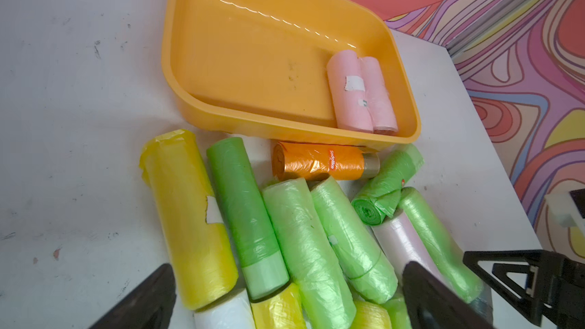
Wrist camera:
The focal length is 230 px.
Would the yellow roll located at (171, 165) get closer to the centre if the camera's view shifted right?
No.
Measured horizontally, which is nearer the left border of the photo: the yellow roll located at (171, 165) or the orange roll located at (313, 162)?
The yellow roll.
